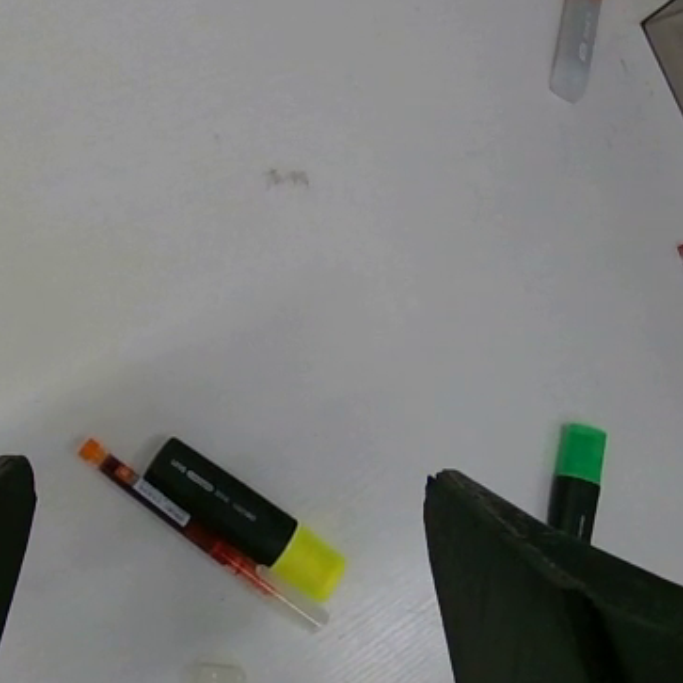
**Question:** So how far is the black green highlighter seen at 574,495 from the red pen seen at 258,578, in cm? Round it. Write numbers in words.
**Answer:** nineteen centimetres

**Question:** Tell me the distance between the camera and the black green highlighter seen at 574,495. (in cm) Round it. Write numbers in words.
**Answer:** forty-one centimetres

